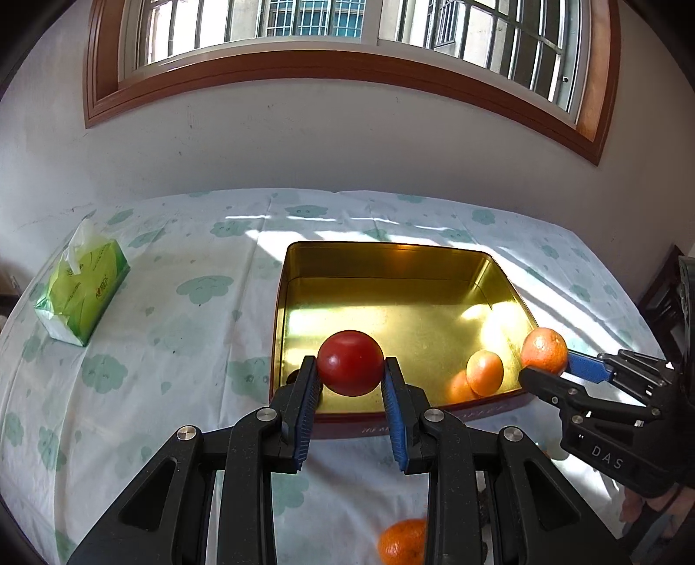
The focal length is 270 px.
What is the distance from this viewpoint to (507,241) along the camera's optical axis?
42.3 centimetres

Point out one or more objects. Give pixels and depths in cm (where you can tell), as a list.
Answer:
- round red fruit [350,357]: 10.4 cm
- green tissue pack [83,291]
- open gold tin [391,300]: 28.5 cm

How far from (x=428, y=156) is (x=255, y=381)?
588 millimetres

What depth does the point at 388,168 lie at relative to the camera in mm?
568

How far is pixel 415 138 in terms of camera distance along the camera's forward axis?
52.1 centimetres

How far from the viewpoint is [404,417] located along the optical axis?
0.077m

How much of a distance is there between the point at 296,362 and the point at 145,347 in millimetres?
157

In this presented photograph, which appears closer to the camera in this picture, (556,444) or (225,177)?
(556,444)

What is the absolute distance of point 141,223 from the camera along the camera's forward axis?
358 mm

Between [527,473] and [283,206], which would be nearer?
[527,473]

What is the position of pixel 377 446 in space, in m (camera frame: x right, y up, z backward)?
(0.021, -0.113, -0.174)

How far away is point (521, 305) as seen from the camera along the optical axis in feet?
0.759

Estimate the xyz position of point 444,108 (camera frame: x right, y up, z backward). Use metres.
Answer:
(0.213, 0.418, -0.468)

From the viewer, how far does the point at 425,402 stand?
8.7cm

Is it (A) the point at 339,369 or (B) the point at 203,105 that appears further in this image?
(B) the point at 203,105

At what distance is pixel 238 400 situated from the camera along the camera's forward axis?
187 mm

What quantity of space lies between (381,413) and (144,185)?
0.761 metres

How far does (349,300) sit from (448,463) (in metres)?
0.227
